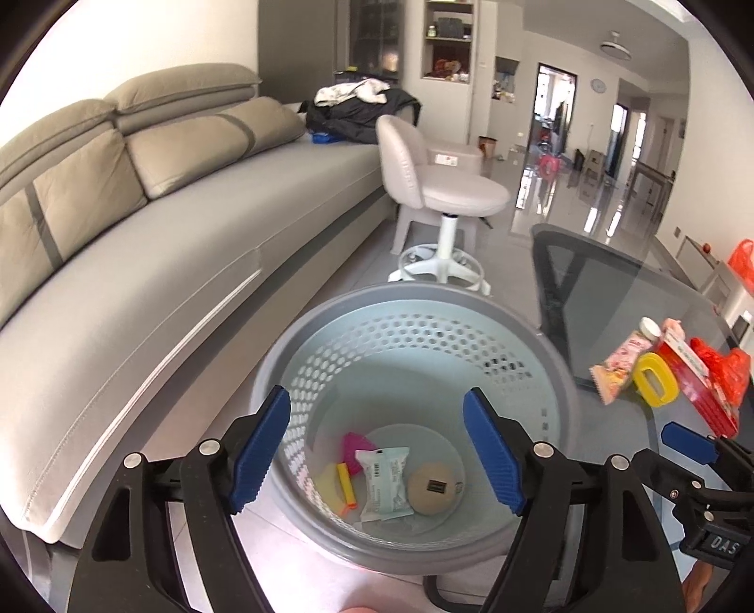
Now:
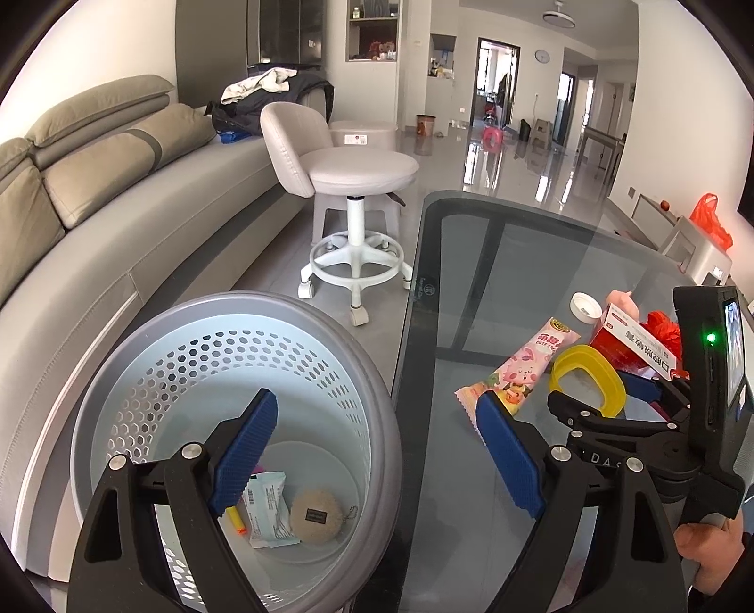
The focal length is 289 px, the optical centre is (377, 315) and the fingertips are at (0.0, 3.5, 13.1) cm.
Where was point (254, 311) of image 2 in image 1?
[441, 299]
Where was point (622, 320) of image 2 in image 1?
[675, 338]
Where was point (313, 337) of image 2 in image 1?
[500, 324]
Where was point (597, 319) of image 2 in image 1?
[657, 337]
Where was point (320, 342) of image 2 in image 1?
[508, 329]
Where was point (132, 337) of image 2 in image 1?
[318, 311]
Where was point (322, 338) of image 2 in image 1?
[511, 326]
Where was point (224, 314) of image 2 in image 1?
[410, 299]
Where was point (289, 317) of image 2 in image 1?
[477, 306]
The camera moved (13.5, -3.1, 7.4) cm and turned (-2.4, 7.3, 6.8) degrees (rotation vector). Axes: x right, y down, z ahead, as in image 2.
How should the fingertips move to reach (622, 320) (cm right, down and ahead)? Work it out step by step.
Match in image 1: (675, 338)
Lens distortion: too large to triangulate
Depth by eye: about 20.4 cm
Right of the camera: about 23.6 cm
Down from the camera: about 0.5 cm
Offset = (right, down, depth) - fingertips = (23.6, 0.5, 20.4) - (0.0, 3.5, 13.1) = (23.6, -3.0, 7.3) cm
Is that point where the fingertips would close? no
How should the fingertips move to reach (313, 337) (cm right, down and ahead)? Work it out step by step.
Match in image 1: (500, 324)
Lens distortion: too large to triangulate
Depth by eye: about 20.9 cm
Right of the camera = (x - centre x) * depth / focal length = (313 - 377) * 20.9 / 289 = -4.6 cm
Down from the camera = (y - centre y) * depth / focal length = (337 - 315) * 20.9 / 289 = 1.6 cm
Offset = (right, down, depth) - fingertips = (-4.6, 1.6, 20.9) - (0.0, 3.5, 13.1) = (-4.6, -1.9, 7.8) cm
Is that point where the fingertips would close? no
